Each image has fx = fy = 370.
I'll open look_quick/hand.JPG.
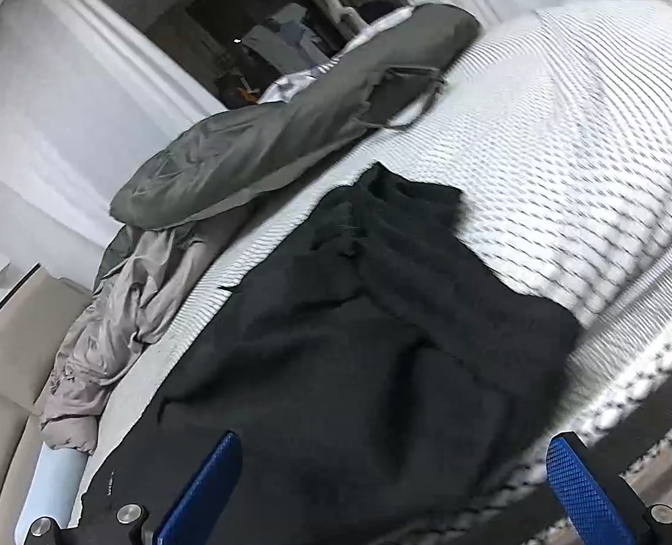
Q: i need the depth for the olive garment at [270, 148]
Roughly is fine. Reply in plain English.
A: Somewhere near 70 cm.
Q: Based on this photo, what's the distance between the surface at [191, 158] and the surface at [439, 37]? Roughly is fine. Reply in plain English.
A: Around 71 cm.
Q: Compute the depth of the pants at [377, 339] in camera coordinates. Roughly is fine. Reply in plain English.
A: Looks like 18 cm.
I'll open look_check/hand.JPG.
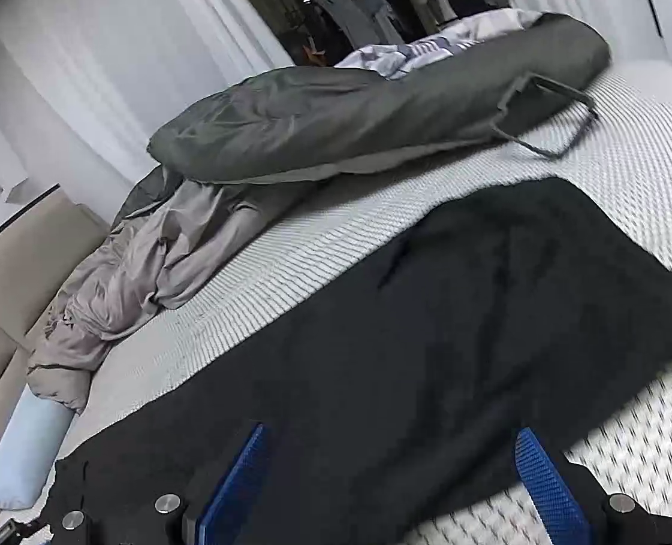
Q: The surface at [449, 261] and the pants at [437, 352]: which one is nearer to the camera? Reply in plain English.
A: The nearer one is the pants at [437, 352].
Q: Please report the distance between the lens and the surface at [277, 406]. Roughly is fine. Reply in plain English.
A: 34 cm from the camera.
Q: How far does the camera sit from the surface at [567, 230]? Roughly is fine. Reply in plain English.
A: It's roughly 28 cm from the lens.
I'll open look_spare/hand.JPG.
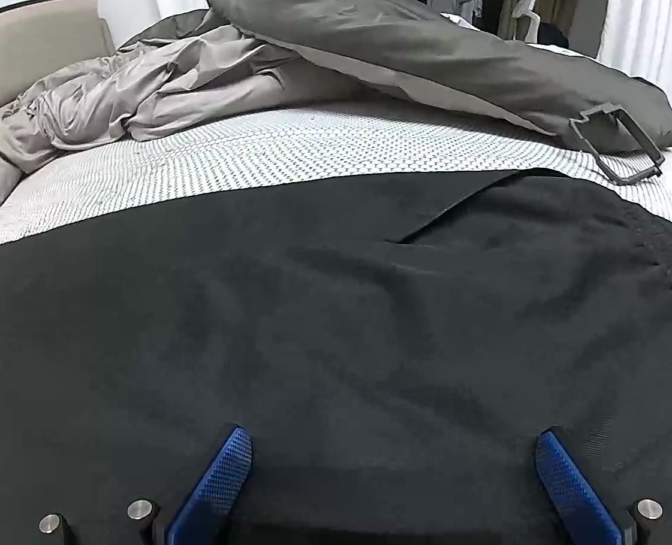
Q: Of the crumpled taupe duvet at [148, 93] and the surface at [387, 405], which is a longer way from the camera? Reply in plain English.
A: The crumpled taupe duvet at [148, 93].
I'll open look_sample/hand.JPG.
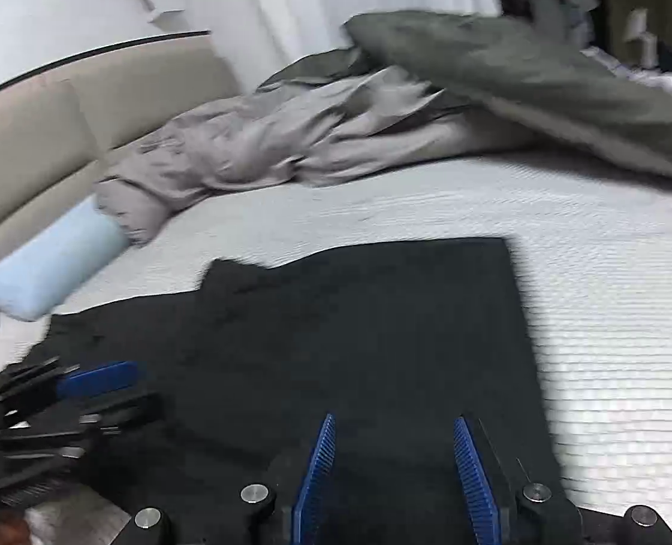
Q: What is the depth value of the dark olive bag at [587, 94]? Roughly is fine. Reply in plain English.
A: Looks like 38 cm.
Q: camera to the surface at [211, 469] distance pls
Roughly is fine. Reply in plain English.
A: 16 cm from the camera.
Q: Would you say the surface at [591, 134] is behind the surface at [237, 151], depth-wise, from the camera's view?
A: No
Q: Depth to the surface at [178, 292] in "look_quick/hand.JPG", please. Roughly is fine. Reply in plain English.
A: It's roughly 91 cm from the lens.
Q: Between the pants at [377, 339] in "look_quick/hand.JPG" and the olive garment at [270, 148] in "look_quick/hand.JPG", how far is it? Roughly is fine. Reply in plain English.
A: 61 cm
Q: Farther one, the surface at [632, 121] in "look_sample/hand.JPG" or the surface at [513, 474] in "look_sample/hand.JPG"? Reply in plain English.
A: It would be the surface at [632, 121] in "look_sample/hand.JPG".
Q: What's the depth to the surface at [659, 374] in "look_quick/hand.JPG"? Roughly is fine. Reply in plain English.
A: 14 cm or so.
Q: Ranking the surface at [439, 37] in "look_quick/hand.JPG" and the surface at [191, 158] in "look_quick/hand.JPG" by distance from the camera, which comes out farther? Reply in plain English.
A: The surface at [191, 158] in "look_quick/hand.JPG" sits farther back.
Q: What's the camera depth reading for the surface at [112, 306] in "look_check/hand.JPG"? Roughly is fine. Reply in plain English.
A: Roughly 90 cm.
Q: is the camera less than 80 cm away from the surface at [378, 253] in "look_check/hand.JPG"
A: Yes
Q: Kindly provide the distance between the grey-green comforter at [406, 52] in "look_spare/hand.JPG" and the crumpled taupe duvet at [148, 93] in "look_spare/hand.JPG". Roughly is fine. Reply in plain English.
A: About 48 cm, straight-line.
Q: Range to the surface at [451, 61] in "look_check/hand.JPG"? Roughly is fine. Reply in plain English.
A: Roughly 56 cm.
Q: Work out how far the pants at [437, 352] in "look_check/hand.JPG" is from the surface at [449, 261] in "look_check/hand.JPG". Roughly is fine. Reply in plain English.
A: Looks like 11 cm.
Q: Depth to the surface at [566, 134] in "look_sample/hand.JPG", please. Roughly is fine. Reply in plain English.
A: Approximately 42 cm.
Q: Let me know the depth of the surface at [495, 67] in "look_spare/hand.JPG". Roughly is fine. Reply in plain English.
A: It's 43 cm away.
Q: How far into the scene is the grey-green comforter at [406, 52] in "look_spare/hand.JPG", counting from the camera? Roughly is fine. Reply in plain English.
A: About 46 cm from the camera.
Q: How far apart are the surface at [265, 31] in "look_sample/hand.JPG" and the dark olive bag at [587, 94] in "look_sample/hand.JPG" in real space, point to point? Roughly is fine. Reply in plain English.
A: Approximately 214 cm.
